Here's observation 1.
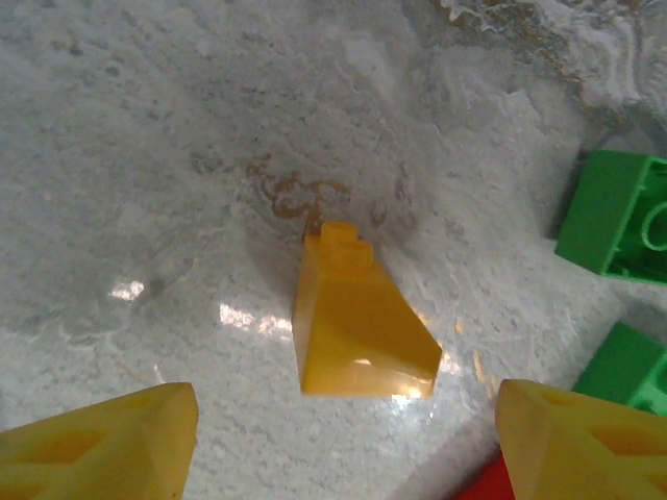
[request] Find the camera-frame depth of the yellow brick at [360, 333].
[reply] I'd say 8.7 centimetres.
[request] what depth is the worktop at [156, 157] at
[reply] Around 10.0 centimetres.
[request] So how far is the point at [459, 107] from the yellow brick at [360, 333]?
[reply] Around 6.6 centimetres, point to point.
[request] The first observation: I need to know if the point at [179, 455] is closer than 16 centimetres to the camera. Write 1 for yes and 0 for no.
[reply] 1
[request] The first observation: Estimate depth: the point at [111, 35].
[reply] The camera is 9.0 centimetres from the point at [111, 35].
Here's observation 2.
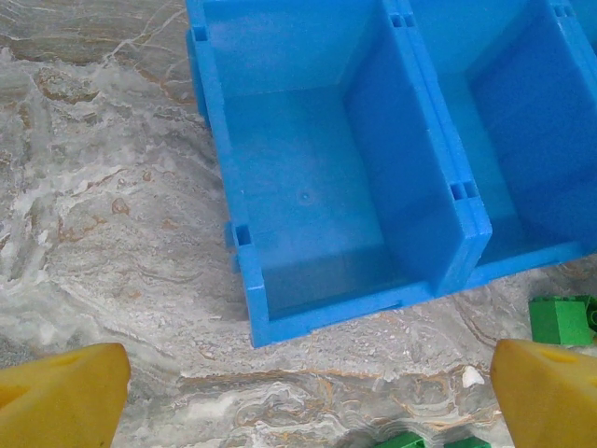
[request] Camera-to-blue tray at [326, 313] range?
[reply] Around 26.2 centimetres.
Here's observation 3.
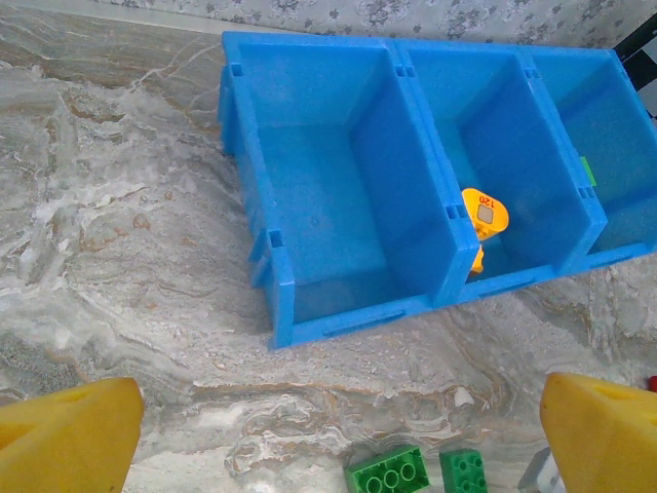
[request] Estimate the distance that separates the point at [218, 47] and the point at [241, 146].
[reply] Roughly 15.9 centimetres.
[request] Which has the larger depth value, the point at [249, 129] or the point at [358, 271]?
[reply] Farther: the point at [358, 271]
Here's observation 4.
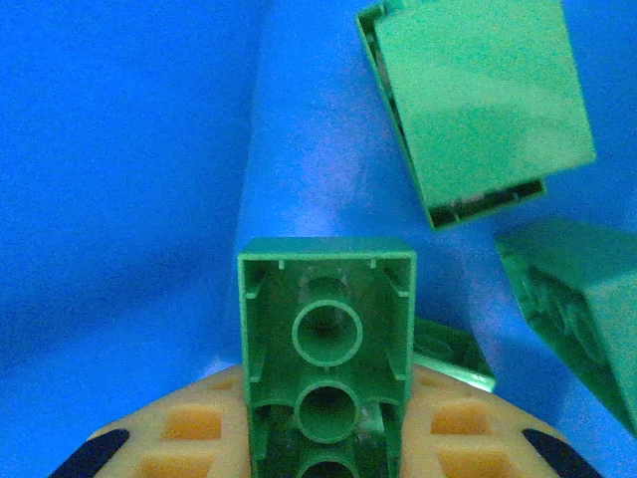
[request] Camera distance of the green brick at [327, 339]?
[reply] The depth is 8.0 centimetres.
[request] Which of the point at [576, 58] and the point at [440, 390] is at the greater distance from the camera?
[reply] The point at [576, 58] is more distant.
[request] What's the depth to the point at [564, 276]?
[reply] It's 7.4 centimetres away.
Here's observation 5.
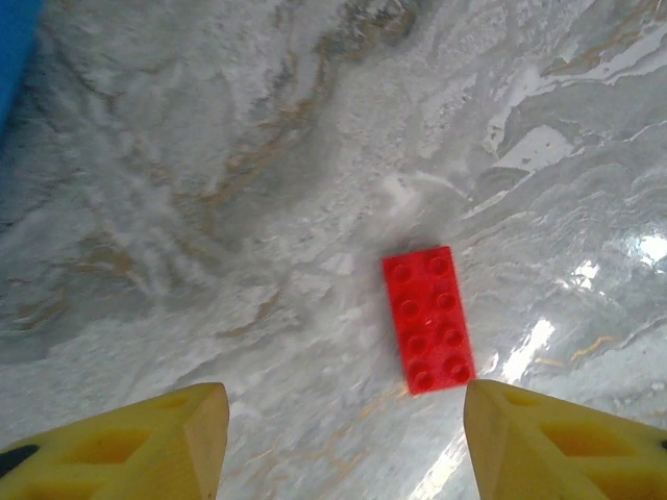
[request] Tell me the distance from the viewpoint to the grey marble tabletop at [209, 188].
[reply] Depth: 20.6 centimetres.
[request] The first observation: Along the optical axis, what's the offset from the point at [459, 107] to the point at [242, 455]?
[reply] Estimated 2.3 centimetres.
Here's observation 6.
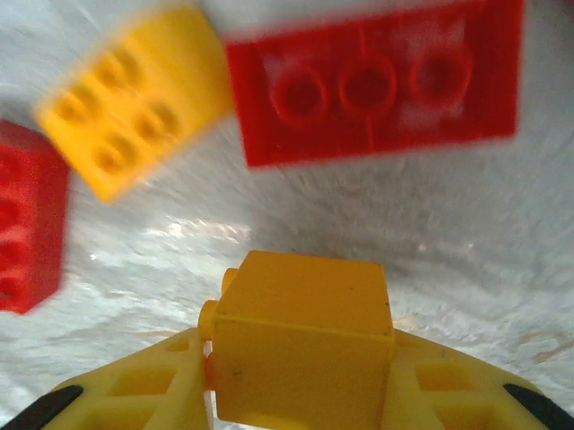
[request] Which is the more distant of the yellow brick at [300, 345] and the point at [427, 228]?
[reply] The point at [427, 228], by depth.
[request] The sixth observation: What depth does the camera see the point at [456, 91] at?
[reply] Approximately 8.0 centimetres.
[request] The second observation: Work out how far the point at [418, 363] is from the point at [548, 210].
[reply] They're about 18.9 centimetres apart.
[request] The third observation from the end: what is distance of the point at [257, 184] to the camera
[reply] The depth is 14.2 centimetres.
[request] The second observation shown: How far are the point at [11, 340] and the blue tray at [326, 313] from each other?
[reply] I'd say 23.4 centimetres.
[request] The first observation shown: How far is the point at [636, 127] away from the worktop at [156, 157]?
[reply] The distance is about 13.4 centimetres.
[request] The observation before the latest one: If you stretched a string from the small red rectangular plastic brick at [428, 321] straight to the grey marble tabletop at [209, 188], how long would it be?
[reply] It's about 12.5 centimetres.
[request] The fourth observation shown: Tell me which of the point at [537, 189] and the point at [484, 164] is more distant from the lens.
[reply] The point at [537, 189], by depth.
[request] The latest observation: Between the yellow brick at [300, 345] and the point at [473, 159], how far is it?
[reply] Close to 7.4 centimetres.
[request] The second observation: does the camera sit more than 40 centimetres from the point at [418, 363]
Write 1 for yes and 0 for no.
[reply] 0
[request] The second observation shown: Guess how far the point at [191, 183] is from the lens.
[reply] Its depth is about 32.3 centimetres.
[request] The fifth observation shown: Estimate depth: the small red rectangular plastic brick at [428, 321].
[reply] Maybe 18.2 centimetres.
